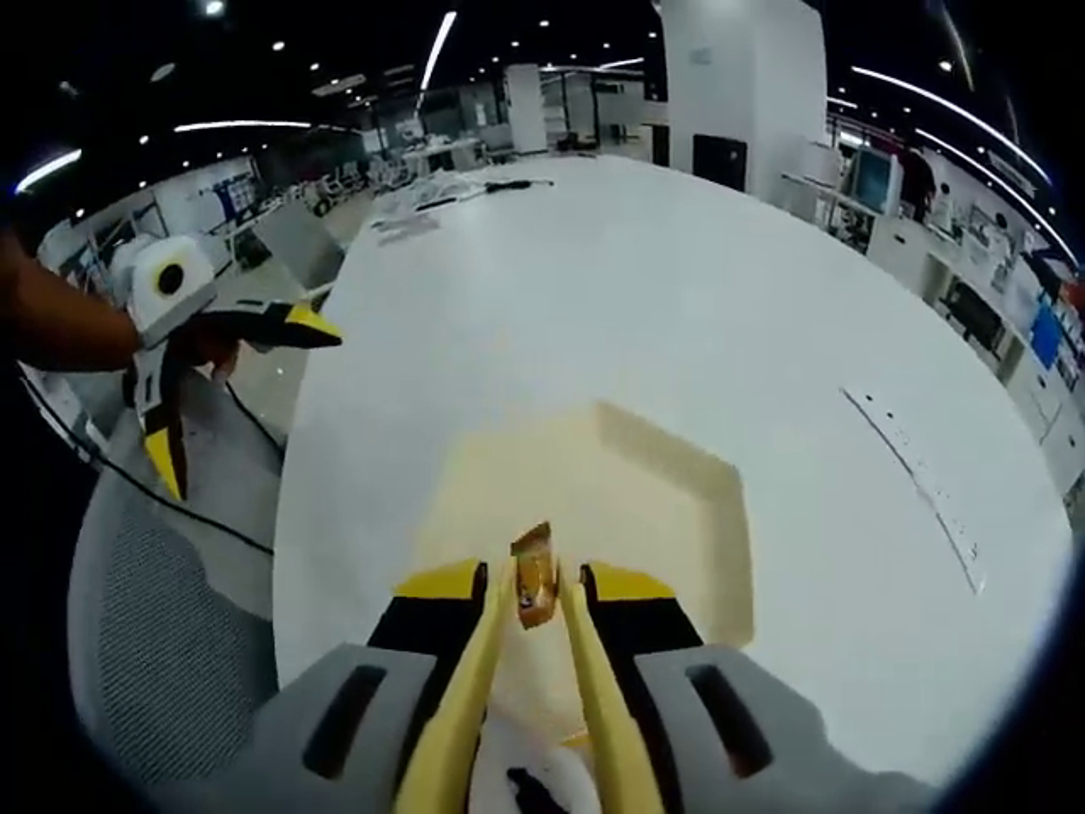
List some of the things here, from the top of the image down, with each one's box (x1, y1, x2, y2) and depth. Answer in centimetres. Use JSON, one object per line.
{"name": "computer monitor", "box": [692, 134, 748, 192], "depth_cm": 187.1}
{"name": "beige hexagonal tray", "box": [415, 402, 753, 741], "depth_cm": 24.5}

